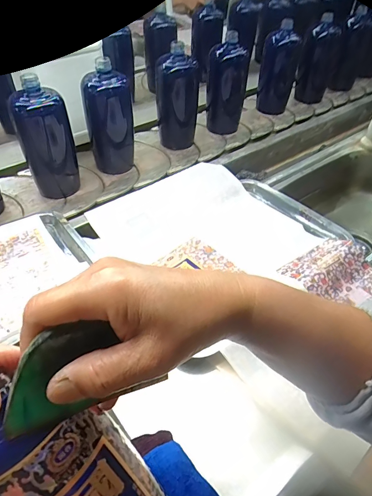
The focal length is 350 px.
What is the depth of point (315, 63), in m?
0.893
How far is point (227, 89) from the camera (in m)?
0.749
